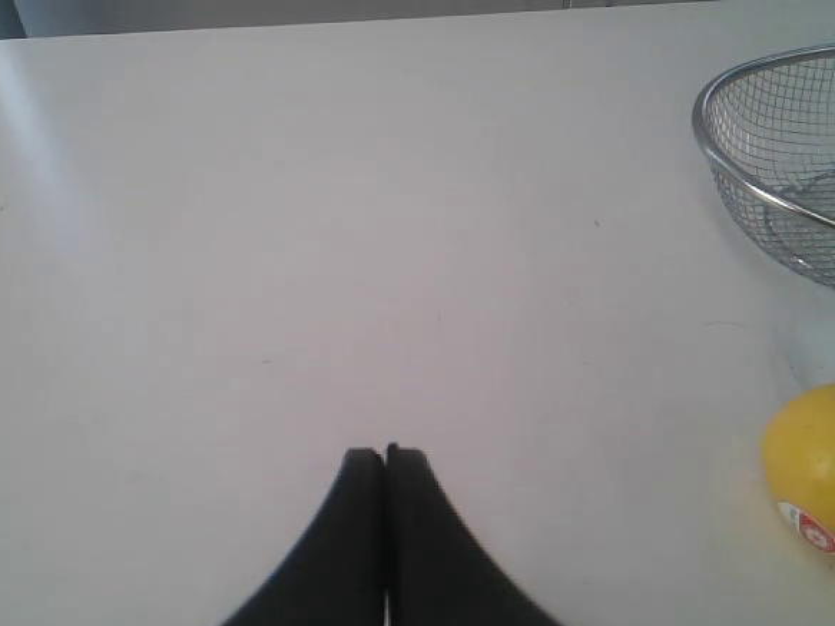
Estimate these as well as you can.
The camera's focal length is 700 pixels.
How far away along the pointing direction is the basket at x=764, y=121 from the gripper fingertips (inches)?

12.8

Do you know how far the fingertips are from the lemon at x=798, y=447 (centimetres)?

18.2

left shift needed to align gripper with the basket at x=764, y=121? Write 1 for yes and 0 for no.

0

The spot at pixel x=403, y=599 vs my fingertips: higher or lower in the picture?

lower

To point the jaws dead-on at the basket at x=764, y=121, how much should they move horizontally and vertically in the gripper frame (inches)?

right: 8.8 and up: 1.2

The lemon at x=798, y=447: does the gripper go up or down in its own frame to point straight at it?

down

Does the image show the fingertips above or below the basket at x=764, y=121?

below

